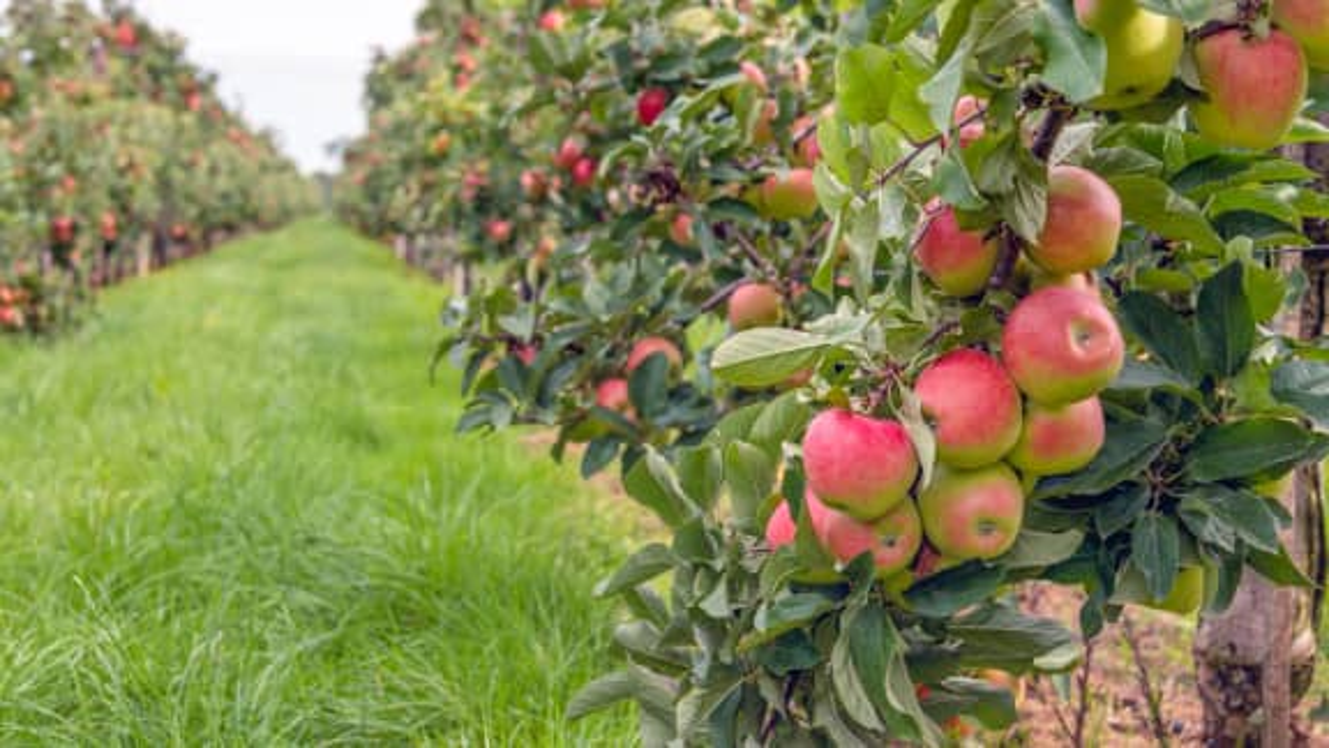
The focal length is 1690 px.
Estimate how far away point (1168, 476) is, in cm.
120.1
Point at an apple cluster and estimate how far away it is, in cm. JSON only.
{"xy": [979, 402], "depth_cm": 106.3}
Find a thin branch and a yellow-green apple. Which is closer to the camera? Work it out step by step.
Thin branch: pixel (924, 148), depth ≈ 108.7 cm
Yellow-green apple: pixel (1249, 88), depth ≈ 98.7 cm
Compare the depths: 98.7 < 108.7
Closer to the camera: yellow-green apple
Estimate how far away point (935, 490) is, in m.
1.121
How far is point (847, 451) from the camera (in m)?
1.076
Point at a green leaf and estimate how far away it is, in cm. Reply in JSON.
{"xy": [1110, 460], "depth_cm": 116.2}
